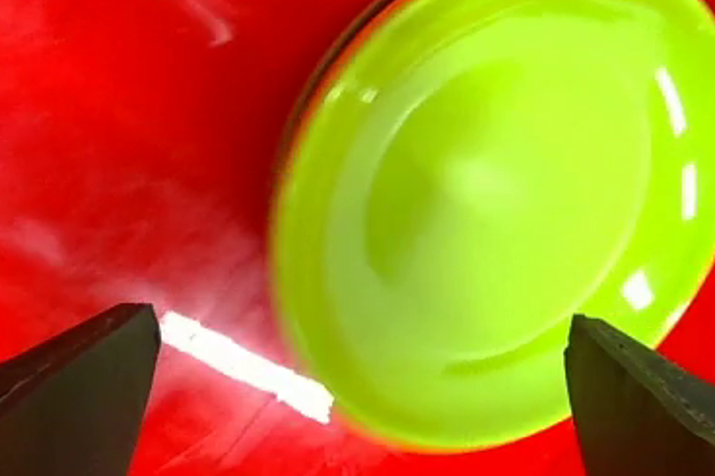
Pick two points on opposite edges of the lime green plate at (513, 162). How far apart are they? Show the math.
Actual size ≈ 14.2 cm
Edge pixels: (298, 352), (714, 19)
Apparent size = √((714 − 298)² + (352 − 19)²) = 533 px
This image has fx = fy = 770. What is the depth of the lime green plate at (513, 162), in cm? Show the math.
Distance = focal length × actual size ÷ apparent size = 770 × 14.2 ÷ 533 = 20.5 cm
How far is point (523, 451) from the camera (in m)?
0.306
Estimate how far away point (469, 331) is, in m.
0.228
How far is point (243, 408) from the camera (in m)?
0.249
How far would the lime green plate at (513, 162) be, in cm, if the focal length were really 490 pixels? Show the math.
Distance = focal length × actual size ÷ apparent size = 490 × 14.2 ÷ 533 = 13.1 cm
